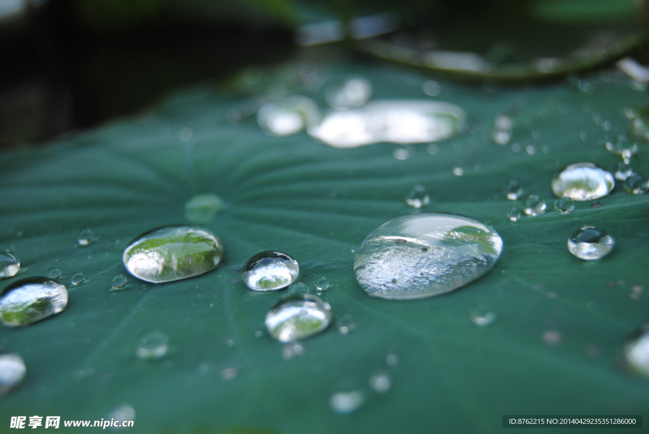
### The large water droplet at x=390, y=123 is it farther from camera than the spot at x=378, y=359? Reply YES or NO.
YES

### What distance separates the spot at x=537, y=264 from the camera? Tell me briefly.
0.068 m from the camera.

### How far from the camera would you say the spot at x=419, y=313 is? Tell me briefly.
It's 0.065 m away.

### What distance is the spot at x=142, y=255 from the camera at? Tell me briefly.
Depth: 0.077 m.

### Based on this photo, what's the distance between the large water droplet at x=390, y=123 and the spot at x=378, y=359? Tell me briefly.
My estimate is 0.065 m.

